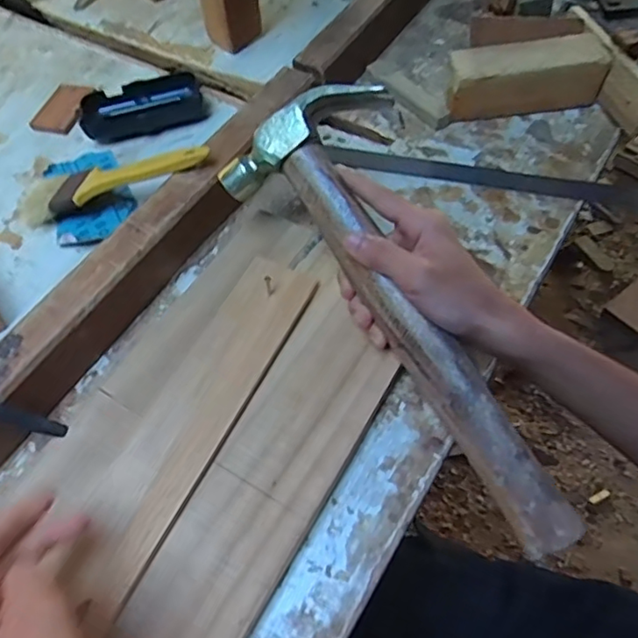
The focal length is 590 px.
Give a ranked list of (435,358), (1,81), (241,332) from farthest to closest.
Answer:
(1,81), (241,332), (435,358)

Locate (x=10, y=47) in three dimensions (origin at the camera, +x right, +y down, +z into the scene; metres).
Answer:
(-0.338, -0.297, 0.632)

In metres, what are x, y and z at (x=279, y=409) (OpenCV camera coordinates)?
(-0.025, 0.056, 0.365)

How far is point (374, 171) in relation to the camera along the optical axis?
48.6 cm

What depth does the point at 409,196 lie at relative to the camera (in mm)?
477

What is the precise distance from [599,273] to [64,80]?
1.160 m

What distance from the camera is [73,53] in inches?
24.18

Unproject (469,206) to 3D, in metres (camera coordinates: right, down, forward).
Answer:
(0.118, -0.089, 0.463)

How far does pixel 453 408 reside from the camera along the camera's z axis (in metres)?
0.350

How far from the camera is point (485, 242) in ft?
1.453

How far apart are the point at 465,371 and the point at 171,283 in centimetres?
22.5

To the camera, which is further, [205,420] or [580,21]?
[580,21]

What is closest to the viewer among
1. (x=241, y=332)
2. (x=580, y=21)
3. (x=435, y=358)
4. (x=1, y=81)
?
(x=435, y=358)

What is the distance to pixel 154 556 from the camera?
0.320m

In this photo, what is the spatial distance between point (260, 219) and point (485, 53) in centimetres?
24.1

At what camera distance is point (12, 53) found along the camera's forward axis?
0.626 m

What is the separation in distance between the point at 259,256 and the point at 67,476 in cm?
18.7

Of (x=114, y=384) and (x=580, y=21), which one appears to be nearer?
(x=114, y=384)

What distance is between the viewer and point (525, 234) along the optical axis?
17.50 inches

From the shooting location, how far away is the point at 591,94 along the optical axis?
507 mm

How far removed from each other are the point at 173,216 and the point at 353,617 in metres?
0.279

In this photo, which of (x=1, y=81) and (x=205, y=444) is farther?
(x=1, y=81)

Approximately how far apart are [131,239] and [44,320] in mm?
79
